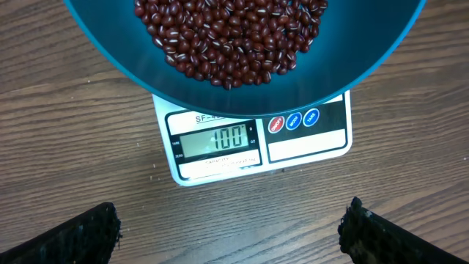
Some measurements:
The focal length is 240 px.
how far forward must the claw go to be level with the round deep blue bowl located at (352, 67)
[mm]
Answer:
48 millimetres more.
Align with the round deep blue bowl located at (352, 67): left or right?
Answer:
Should be right.
